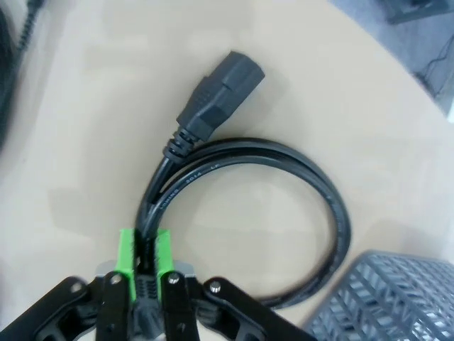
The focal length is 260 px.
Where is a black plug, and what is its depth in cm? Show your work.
Position in the image: (221, 91)
Edge pixels: (187, 131), (250, 59)
Span in pixels = sqrt((250 - 187)^2 + (131 - 59)^2) = 96 px
Actual span ≈ 4.4 cm
Depth = focal length * actual span / span in pixels = 260 * 4.4 / 96 = 11.9 cm
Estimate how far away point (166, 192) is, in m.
0.129
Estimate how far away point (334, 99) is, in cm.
12.6
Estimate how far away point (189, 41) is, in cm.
13.1
